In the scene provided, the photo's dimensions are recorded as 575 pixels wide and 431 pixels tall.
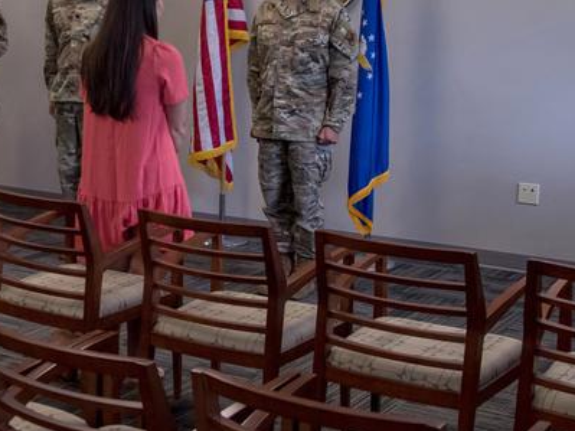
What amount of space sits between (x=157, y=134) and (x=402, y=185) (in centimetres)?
263

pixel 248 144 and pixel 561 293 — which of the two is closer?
pixel 561 293

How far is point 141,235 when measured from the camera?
10.5ft

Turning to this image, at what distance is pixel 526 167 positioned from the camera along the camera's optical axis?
5983 mm

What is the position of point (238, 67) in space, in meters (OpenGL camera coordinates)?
(-0.30, 0.90, -6.66)

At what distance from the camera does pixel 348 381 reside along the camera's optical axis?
304cm

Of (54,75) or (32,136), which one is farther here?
(32,136)

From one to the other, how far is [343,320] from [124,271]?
50.5 inches

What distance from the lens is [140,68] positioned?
12.7ft

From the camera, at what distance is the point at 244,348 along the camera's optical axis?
317 centimetres

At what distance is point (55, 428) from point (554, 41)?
4368 millimetres

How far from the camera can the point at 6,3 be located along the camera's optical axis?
7.62 metres

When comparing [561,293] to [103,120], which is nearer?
[561,293]

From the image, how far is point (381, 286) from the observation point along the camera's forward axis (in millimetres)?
3457

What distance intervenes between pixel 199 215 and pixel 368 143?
1667mm

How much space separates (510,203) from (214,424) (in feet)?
14.4

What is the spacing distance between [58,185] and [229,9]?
7.27 feet

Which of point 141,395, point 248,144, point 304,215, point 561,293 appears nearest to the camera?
point 141,395

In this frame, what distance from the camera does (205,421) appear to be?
1.90 meters

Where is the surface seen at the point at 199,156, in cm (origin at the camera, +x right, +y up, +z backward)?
(-49, 33, -605)

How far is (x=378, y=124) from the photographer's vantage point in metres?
5.85

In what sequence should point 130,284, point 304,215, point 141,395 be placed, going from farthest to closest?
point 304,215 > point 130,284 > point 141,395

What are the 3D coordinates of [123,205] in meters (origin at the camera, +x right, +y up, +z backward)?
(-0.59, 0.04, -3.95)
